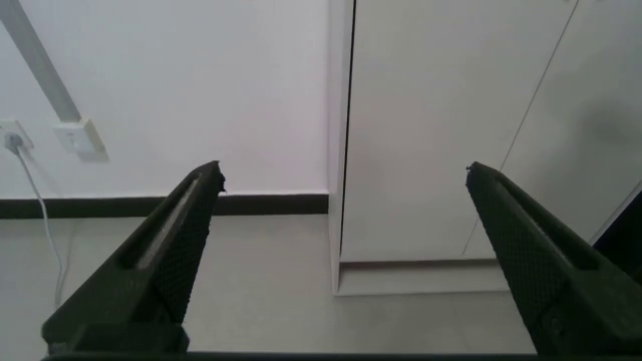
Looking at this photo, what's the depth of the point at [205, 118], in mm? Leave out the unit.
689

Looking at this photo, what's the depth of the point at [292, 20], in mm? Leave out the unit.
580

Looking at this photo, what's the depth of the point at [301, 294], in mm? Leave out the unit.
695

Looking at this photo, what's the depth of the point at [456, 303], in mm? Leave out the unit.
683

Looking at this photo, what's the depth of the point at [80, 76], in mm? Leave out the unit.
624

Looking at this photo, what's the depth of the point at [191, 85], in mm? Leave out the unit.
645

